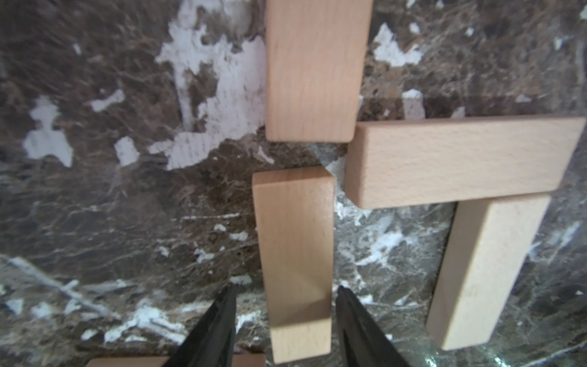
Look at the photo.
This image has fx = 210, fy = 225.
**Question:** the depth at the surface at (x=290, y=120)?
**Answer:** 63mm

**Question:** Would you say the surface at (x=467, y=217) sits under 40mm away from the camera?
**Answer:** No

**Question:** If I drew a straight line from the surface at (x=75, y=278) to the surface at (x=140, y=186), how long would it be?
**Answer:** 51mm

**Question:** Calculate the distance from the surface at (x=290, y=120) to the surface at (x=118, y=211).
**Answer:** 75mm

**Question:** what depth is the surface at (x=527, y=129) at
**Answer:** 74mm

